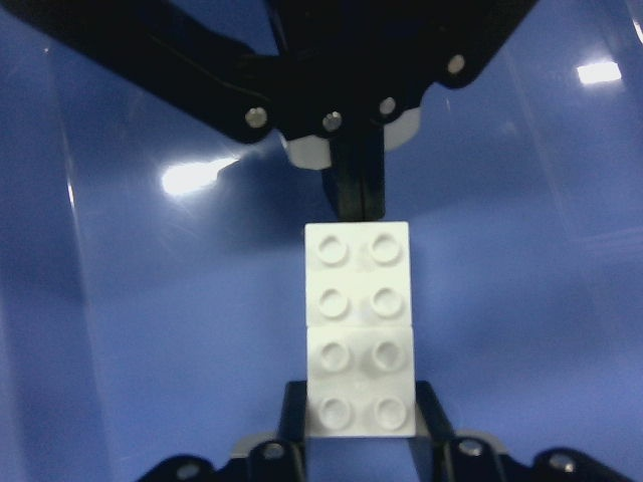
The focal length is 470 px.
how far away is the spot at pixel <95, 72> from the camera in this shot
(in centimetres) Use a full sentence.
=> Measured from the camera, the spot at pixel <95, 72> is 17.6 cm away.
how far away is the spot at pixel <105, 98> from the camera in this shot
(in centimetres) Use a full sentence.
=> Measured from the camera, the spot at pixel <105, 98> is 17.4 cm away.
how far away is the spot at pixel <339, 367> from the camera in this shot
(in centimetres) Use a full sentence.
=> Measured from the camera, the spot at pixel <339, 367> is 13.3 cm away.
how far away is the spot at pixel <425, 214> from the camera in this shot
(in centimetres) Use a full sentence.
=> Measured from the camera, the spot at pixel <425, 214> is 16.2 cm away.
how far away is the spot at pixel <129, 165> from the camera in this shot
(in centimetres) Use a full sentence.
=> Measured from the camera, the spot at pixel <129, 165> is 17.0 cm away.
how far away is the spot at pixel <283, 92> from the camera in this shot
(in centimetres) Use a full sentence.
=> Measured from the camera, the spot at pixel <283, 92> is 10.7 cm away.
